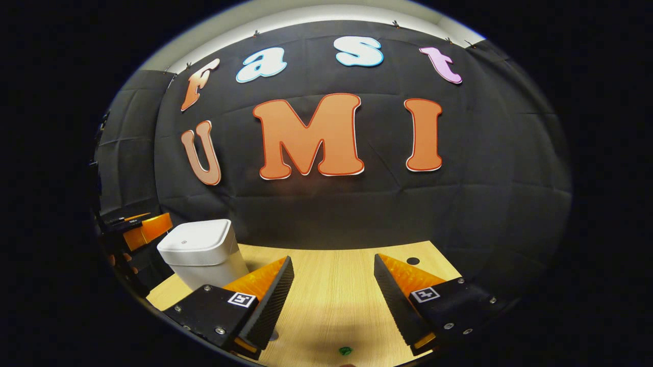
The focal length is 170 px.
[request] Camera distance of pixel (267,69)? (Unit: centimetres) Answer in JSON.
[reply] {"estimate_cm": 41.9}
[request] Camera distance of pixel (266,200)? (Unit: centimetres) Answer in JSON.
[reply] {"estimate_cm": 53.0}
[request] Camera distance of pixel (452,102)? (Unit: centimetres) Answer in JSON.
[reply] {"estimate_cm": 40.4}
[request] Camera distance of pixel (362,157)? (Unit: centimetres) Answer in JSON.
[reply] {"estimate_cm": 47.3}
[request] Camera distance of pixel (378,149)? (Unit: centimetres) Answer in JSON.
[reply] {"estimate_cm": 46.5}
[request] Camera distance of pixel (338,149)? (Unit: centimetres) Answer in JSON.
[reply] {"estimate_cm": 46.8}
